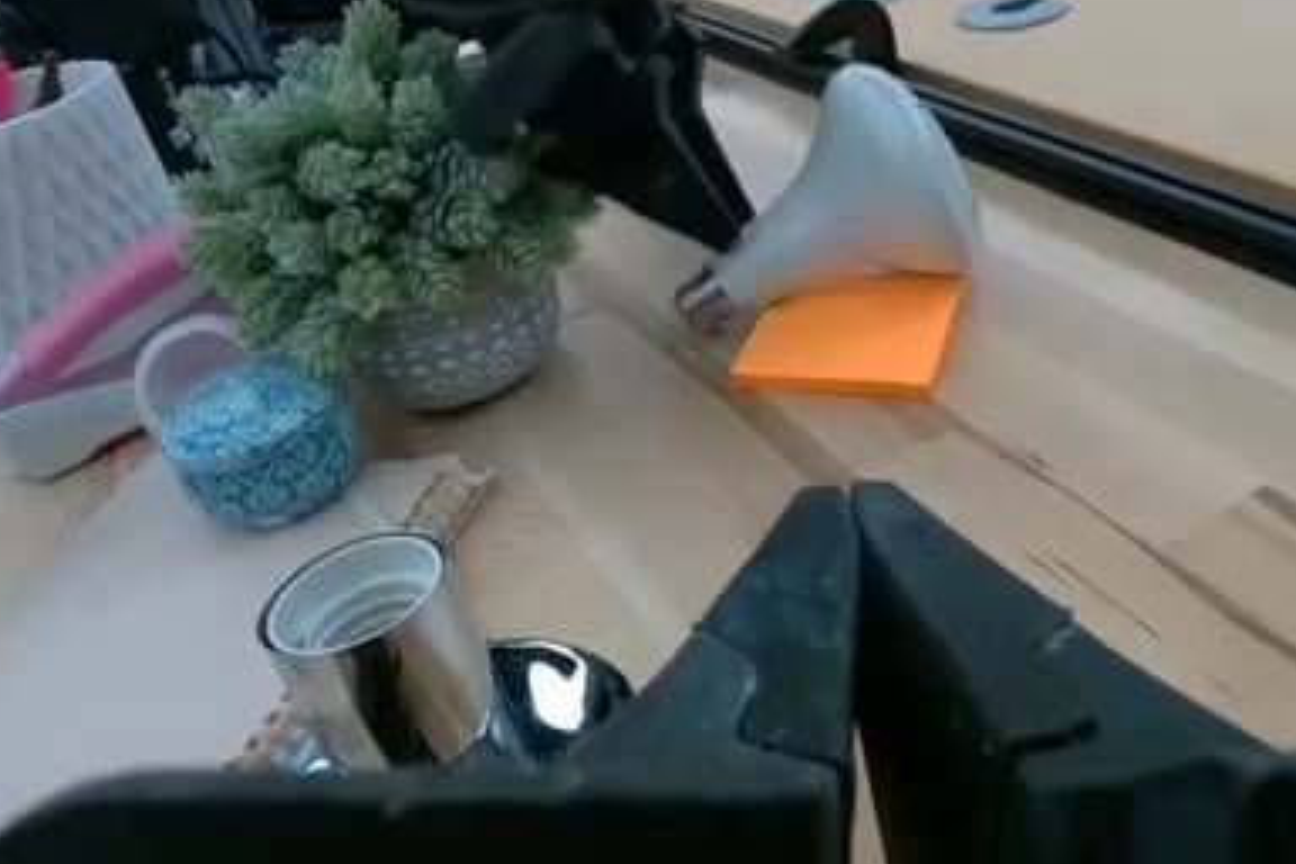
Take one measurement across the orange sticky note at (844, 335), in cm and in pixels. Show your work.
Actual span ~ 7.9 cm
Endpoints: (747, 335), (950, 335)
Span in the image = 950 - 747 = 203 px
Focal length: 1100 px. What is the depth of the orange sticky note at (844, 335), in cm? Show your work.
Distance = focal length * actual span / span in the image = 1100 * 7.9 / 203 = 42.8 cm
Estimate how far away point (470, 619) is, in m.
0.24
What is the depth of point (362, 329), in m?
0.39
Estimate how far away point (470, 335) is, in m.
0.41
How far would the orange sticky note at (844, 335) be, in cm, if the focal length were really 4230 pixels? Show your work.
Distance = focal length * actual span / span in the image = 4230 * 7.9 / 203 = 164.6 cm
